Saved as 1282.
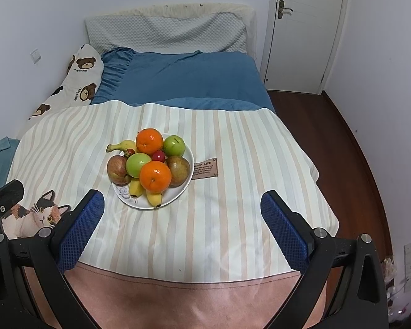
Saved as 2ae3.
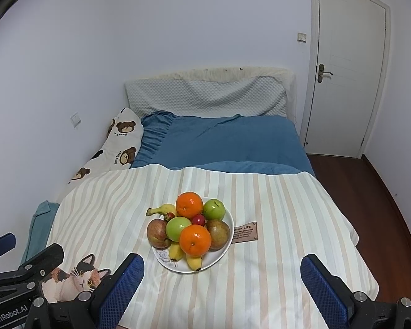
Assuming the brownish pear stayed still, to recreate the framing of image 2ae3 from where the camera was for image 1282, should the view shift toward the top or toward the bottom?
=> Toward the top.
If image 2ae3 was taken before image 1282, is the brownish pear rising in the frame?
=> Yes.
